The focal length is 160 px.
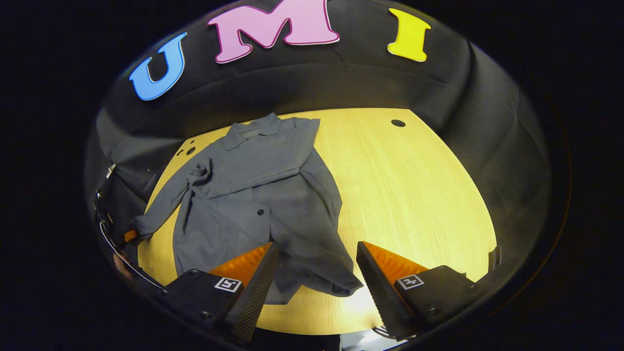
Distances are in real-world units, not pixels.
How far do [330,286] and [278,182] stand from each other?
0.26 m

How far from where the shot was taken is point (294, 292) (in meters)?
0.18

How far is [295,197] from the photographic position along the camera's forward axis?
31.4cm

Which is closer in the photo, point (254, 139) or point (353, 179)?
point (353, 179)

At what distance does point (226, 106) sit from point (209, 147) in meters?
0.19

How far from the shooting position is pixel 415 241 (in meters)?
0.22

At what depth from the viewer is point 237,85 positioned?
379 mm

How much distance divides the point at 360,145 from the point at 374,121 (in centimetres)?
16.8

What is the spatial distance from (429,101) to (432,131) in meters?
0.21

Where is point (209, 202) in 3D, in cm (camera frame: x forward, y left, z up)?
(32.8, 26.2, -6.6)

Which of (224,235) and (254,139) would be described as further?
(254,139)

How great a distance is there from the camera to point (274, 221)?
0.874 feet

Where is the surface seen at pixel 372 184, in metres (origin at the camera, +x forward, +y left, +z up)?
(0.322, -0.128, -0.012)

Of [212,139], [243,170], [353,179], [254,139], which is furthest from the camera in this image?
[212,139]

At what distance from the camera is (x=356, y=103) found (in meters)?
0.53

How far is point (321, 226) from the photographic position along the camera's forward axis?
0.827ft

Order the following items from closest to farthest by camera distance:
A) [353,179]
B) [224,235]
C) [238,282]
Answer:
[238,282] < [224,235] < [353,179]

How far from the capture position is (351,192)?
0.32m

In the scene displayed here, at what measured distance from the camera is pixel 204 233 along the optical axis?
0.27m

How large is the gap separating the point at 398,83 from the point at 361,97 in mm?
167

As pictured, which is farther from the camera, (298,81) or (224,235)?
(298,81)

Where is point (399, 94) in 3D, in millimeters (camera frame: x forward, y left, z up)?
(465, -342, 386)

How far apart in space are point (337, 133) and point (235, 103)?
0.40m
